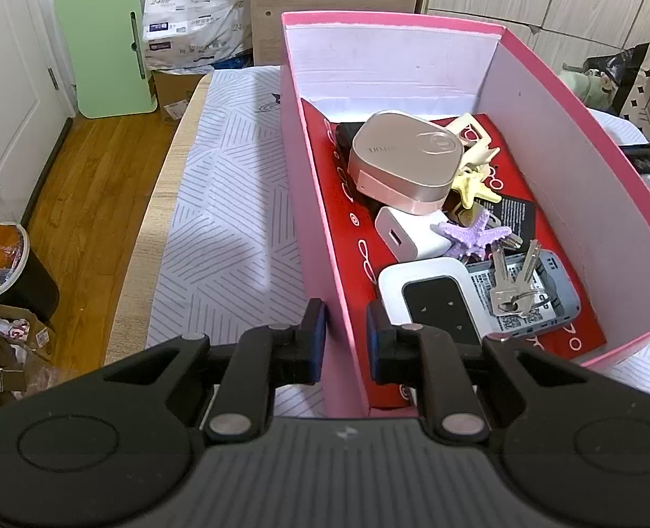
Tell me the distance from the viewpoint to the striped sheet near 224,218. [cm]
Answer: 29 cm.
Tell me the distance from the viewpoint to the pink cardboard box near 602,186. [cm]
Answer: 22 cm.
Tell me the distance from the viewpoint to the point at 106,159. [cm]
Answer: 128 cm.
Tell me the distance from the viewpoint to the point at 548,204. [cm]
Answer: 28 cm.
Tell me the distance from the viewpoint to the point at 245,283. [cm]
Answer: 26 cm.
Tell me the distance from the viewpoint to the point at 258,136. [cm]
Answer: 33 cm.
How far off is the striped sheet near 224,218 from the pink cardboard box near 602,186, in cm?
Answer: 27 cm.
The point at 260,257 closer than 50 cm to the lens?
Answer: Yes.
